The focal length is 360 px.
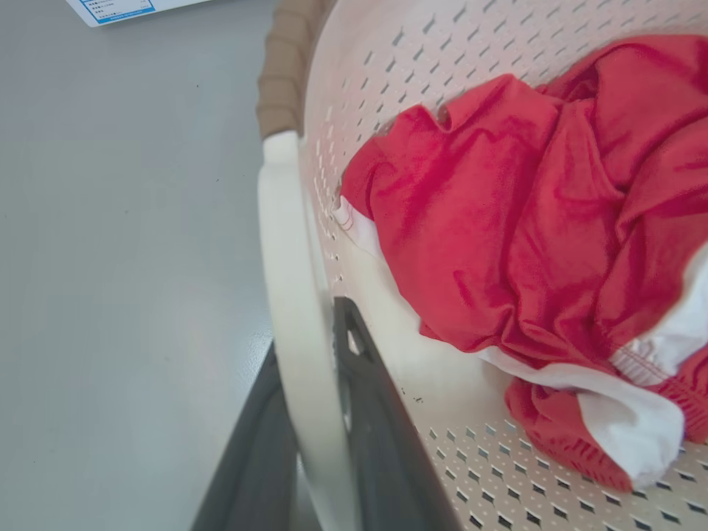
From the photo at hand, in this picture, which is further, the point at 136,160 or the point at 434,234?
the point at 136,160

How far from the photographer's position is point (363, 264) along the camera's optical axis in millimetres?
196

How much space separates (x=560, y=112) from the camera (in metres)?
0.183

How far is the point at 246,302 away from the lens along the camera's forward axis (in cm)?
33.7

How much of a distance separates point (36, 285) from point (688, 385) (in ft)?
1.880

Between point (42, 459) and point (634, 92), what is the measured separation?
2.098 ft

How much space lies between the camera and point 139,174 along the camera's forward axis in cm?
40.3

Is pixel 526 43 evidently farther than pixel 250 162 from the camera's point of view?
No

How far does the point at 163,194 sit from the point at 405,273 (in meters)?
0.345

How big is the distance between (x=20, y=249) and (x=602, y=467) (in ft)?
1.842

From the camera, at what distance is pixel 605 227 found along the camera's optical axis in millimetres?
179

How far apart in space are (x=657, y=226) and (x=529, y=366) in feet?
0.279

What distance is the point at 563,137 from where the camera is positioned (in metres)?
0.179

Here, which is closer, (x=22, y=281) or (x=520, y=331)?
(x=520, y=331)

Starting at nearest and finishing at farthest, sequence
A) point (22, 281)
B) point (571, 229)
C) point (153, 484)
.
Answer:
point (571, 229) → point (153, 484) → point (22, 281)

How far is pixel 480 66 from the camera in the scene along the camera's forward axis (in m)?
0.169

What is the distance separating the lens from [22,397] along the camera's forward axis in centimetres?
39.2

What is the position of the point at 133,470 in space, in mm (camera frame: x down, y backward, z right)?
(203, -336, -217)

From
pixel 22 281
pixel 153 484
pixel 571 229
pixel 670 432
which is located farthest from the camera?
pixel 22 281

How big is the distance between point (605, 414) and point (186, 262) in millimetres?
365

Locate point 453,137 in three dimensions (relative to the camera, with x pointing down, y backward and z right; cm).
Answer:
(-6.6, -18.6, 5.1)

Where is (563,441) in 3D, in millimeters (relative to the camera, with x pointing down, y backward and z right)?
(80, -168, 94)

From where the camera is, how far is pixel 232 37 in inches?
16.26
